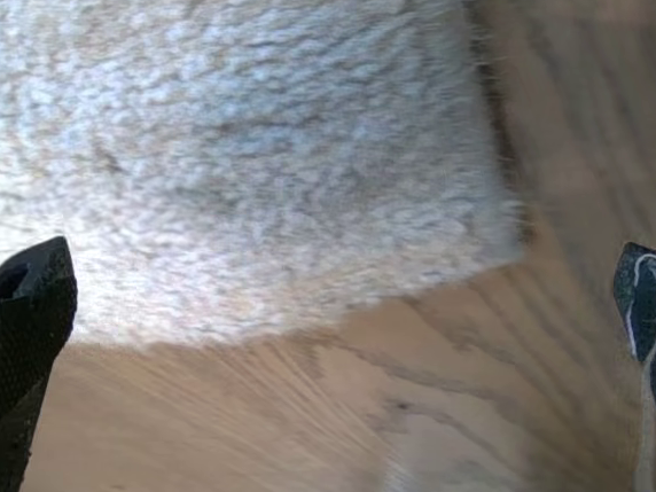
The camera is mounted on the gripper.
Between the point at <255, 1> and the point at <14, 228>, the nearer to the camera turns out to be the point at <255, 1>.
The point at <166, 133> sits 7in from the camera.
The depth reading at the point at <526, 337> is 11in.
